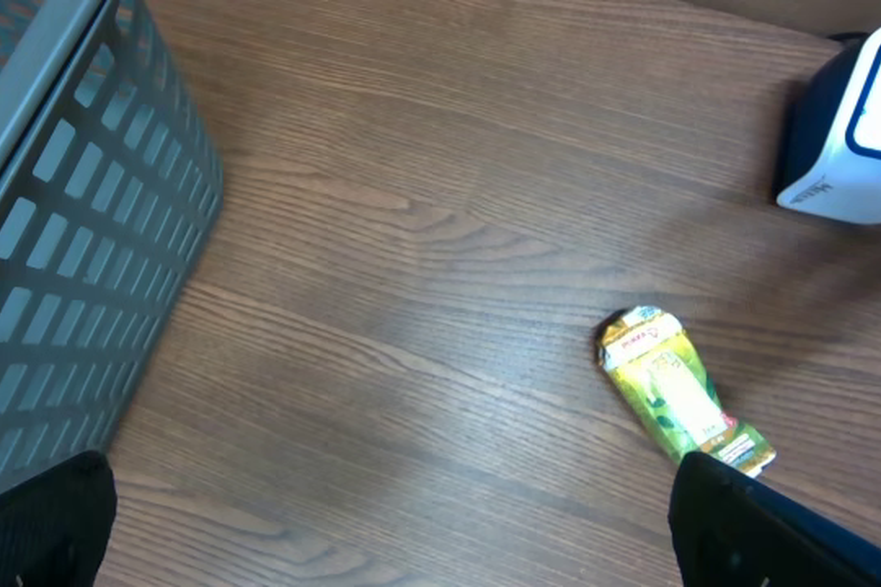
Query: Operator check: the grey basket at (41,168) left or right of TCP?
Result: left
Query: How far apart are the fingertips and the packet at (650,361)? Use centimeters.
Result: roughly 35.5 cm
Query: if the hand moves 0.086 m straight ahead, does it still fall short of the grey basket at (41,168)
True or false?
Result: true
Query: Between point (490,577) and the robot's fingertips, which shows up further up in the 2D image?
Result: the robot's fingertips
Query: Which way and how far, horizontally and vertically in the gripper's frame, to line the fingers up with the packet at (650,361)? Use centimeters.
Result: right 19.8 cm / down 14.3 cm
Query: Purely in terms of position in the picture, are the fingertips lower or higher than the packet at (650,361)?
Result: lower
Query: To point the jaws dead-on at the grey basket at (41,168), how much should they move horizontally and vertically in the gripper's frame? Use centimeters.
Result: left 14.1 cm / up 2.3 cm
